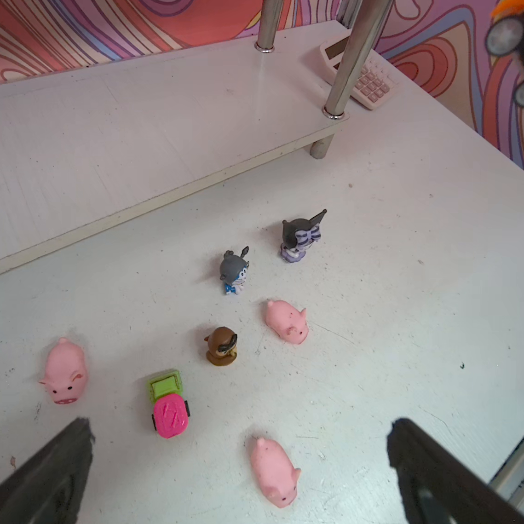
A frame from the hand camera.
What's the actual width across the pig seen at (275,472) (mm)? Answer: 31 mm
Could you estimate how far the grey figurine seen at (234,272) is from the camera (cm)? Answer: 30.8 cm
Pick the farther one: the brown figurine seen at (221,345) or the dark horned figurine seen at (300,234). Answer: the dark horned figurine
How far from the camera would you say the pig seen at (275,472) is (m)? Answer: 0.241 m
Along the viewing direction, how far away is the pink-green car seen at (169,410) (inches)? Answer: 9.7 in
